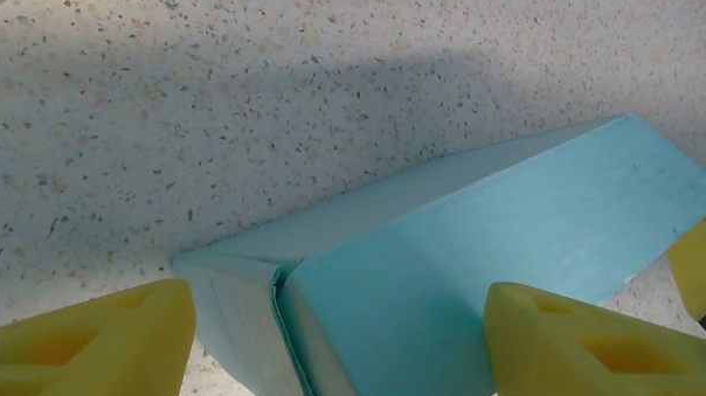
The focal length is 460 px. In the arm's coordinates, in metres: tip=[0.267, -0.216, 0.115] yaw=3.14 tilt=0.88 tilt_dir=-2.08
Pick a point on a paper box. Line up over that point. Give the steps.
Paper box: at (340, 307)
Spot straight below the gripper: (338, 305)
Error right in the image ≈ -0.003 m
Error up in the image ≈ 0.000 m
Image right, in the arm's axes = (cos(yaw), sin(yaw)) = (cos(3.14), sin(3.14)) = (-1.000, 0.002)
Image up, in the arm's axes = (-sin(yaw), cos(yaw)) = (-0.002, -1.000)
Move = error right * image right + error up * image up = -0.003 * (-1.000, 0.002) + 0.000 * (-0.002, -1.000) = (0.003, 0.000) m
Target = tip + move = (0.267, -0.216) + (0.003, 0.000) = (0.270, -0.216) m
Distance to move = sqrt(0.003^2 + 0.000^2) = 0.003 m
Already lined up (within 0.02 m)? 0.003 < 0.02, so yes
